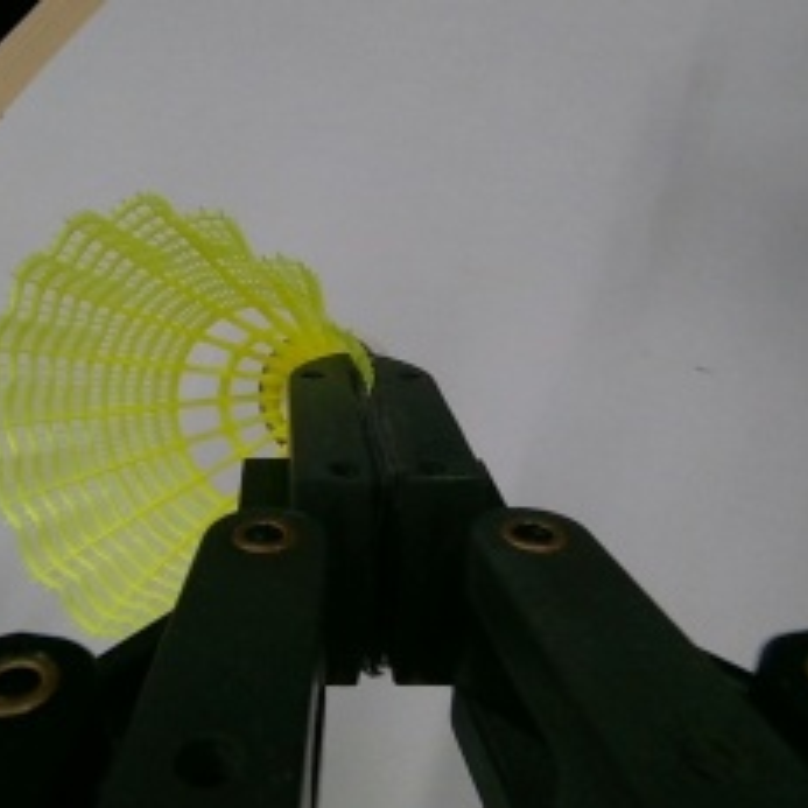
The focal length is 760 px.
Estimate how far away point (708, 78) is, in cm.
33.8
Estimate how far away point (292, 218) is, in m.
0.342
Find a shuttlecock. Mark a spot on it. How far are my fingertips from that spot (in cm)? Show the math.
Where the fingertips would meet: at (372, 433), depth ≈ 11.2 cm
Shuttlecock: at (124, 435), depth ≈ 16.0 cm
Forward = object depth - fingertip depth = 16.0 - 11.2 = 4.8 cm
Right of the fingertips ≈ -4.8 cm
Down from the fingertips ≈ 0.1 cm
Total distance = √(forward² + right² + down²) = √(4.8² + (-4.8)² + 0.1²) = 6.8 cm
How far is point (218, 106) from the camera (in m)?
0.400
